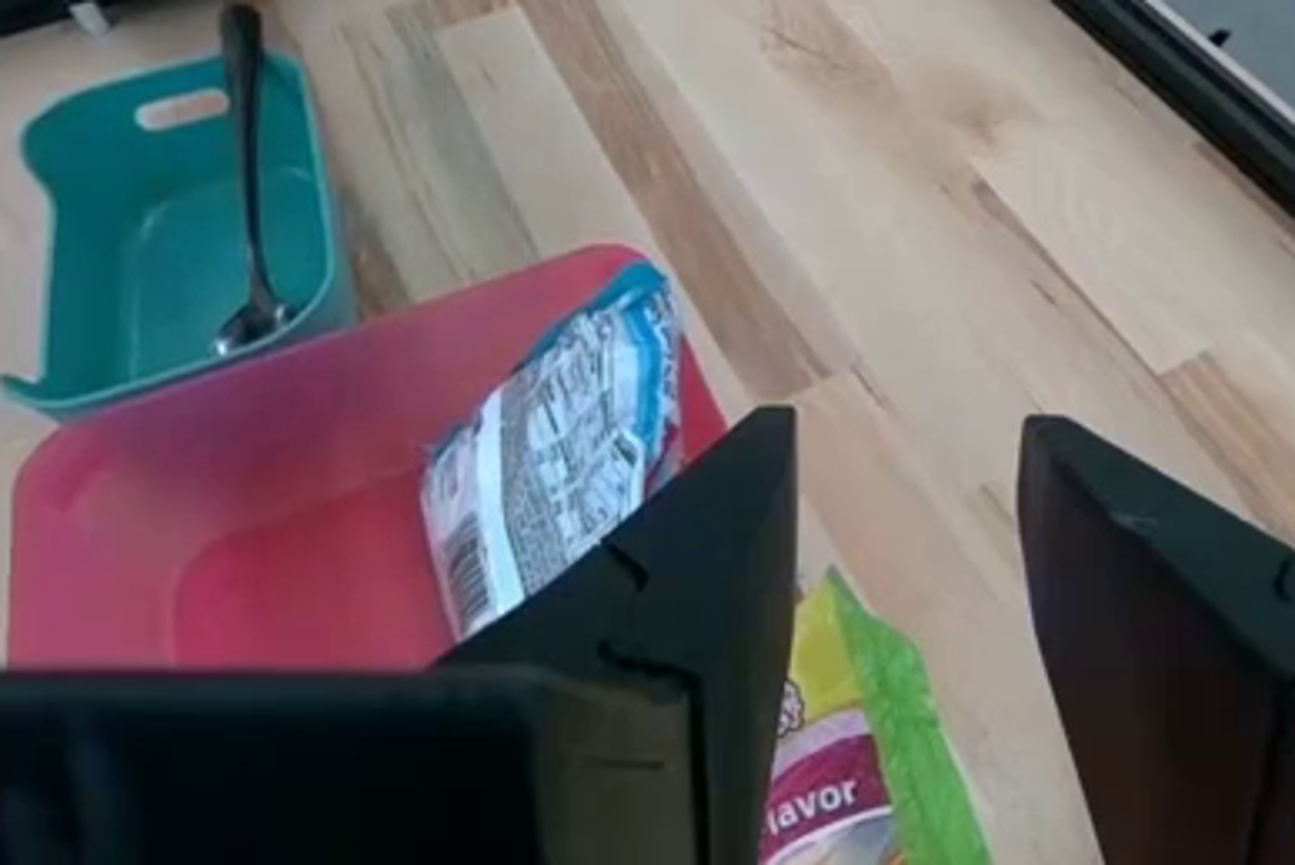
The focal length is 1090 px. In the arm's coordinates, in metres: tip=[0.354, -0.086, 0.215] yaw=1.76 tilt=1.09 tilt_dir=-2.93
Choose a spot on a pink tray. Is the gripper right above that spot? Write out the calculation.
Pink tray: pixel (221, 536)
Spot straight below the gripper: (888, 823)
Gap right in the picture ≈ -0.212 m
Gap up in the picture ≈ 0.112 m
Picture right, in the arm's axes = (cos(yaw), sin(yaw)) = (cos(1.76), sin(1.76)) = (-0.188, 0.982)
Picture up, in the arm's axes = (-sin(yaw), cos(yaw)) = (-0.982, -0.188)
Move = gap right · picture right + gap up · picture up = -0.212 · (-0.188, 0.982) + 0.112 · (-0.982, -0.188) = (-0.070, -0.229) m
New position = tip + move = (0.354, -0.086) + (-0.070, -0.229) = (0.284, -0.315) m
Length of the move = √((-0.070)² + (-0.229)²) = 0.239 m
Lined up (within 0.02 m)? 0.239 ≥ 0.02, so no
